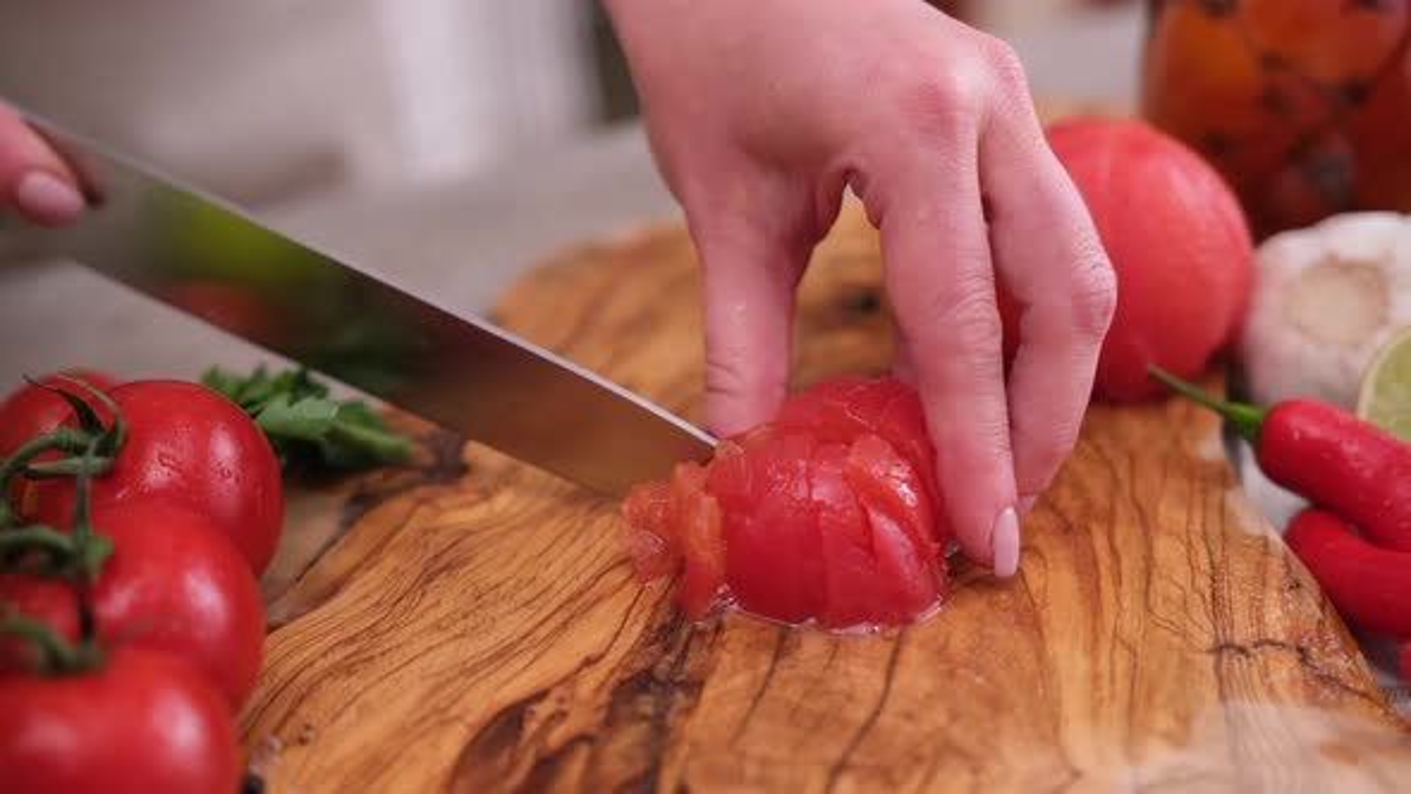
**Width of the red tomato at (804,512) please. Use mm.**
59 mm

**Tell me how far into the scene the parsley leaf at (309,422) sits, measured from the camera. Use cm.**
46.1 cm

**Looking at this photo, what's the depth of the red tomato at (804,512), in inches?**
16.5 in

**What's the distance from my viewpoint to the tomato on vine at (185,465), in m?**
0.419 m

